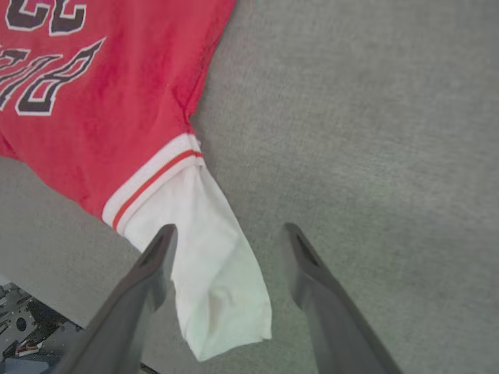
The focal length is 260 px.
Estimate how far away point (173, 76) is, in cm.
16.4
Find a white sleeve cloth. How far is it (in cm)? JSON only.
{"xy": [222, 299], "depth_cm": 14.1}
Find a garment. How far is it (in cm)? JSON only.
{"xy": [53, 83], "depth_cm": 17.5}
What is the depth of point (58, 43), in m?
0.20
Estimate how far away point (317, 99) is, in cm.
15.1
